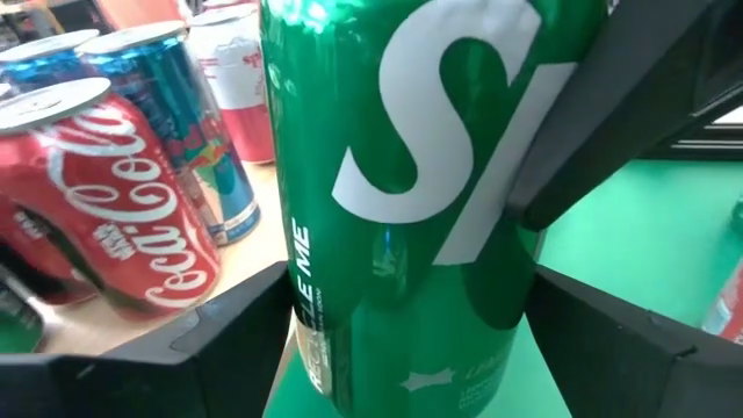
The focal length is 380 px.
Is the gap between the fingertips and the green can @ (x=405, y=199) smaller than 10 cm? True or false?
true
